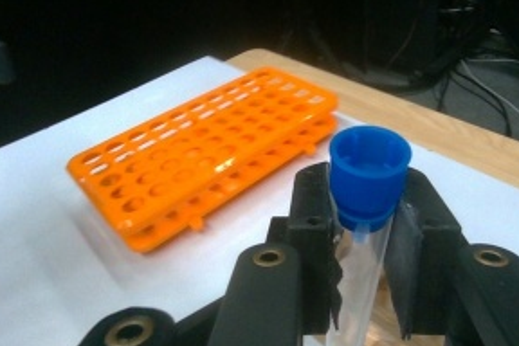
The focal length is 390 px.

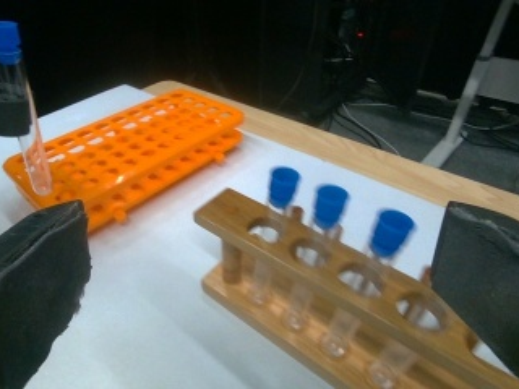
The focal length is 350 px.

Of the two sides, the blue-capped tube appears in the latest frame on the left.
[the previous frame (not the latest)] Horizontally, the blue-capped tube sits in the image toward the right.
